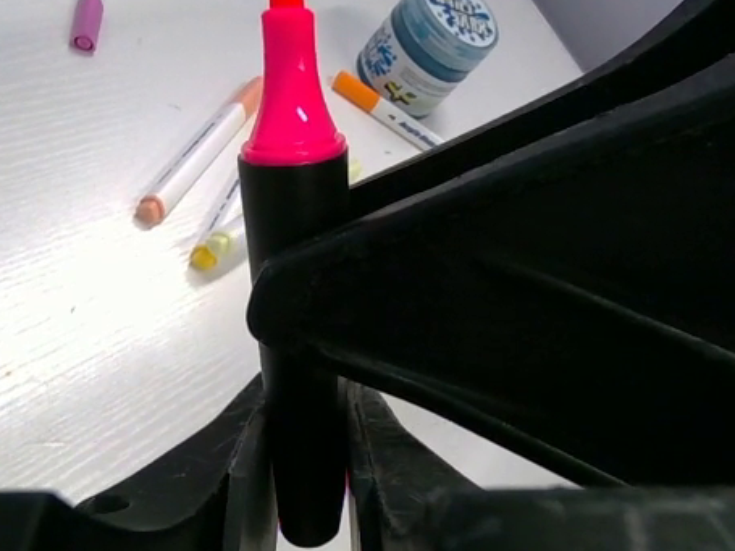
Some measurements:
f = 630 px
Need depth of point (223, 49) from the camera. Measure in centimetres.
37.8 cm.
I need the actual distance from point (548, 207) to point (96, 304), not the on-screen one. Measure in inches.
9.2 in.
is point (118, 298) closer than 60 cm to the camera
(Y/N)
Y.
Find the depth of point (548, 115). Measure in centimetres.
11.5 cm.
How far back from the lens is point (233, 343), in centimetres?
29.6 cm.
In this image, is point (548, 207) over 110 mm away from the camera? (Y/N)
N.
